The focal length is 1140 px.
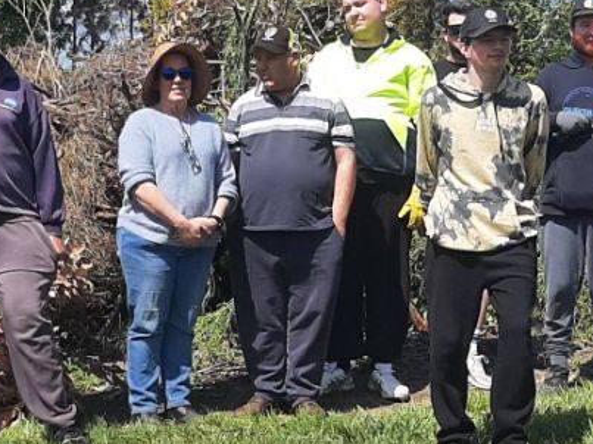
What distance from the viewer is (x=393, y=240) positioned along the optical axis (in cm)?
587

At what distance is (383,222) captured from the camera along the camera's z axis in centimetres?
581

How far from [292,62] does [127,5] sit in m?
10.1

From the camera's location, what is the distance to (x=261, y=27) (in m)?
7.41

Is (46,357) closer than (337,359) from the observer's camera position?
Yes

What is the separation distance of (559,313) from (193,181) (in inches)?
77.6

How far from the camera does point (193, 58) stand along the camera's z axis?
5.27 metres

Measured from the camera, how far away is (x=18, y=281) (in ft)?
15.7

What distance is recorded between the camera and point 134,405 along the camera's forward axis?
527 centimetres

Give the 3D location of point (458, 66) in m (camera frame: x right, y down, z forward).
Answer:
(0.84, -0.81, 5.99)

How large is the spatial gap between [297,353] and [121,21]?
3.40 m

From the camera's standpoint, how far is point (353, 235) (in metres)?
5.86

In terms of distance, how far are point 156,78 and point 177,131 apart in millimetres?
294

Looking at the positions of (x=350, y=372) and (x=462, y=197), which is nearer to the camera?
(x=462, y=197)

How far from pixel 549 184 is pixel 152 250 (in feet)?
6.36

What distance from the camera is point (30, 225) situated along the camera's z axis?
4862 mm

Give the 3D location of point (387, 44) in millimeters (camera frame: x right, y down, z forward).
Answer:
(450, -878, 5678)

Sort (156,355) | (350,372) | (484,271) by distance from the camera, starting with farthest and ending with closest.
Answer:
(350,372)
(156,355)
(484,271)

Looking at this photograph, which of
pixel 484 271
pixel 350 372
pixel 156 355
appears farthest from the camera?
pixel 350 372

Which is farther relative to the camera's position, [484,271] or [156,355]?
[156,355]

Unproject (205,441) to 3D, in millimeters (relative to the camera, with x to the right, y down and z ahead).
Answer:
(-389, 938, 4860)

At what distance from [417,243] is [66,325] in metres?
2.42

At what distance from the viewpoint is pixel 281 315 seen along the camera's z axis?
5492 millimetres
